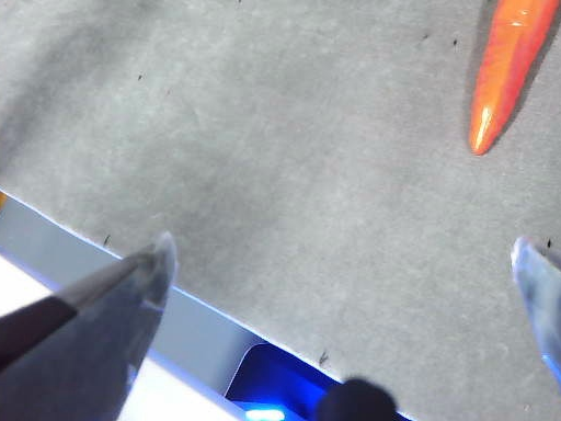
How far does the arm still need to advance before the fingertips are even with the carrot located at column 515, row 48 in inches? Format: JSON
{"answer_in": 9}
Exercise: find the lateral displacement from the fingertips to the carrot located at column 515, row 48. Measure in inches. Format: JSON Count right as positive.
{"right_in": 4}
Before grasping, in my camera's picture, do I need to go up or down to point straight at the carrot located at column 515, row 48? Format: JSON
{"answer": "up"}
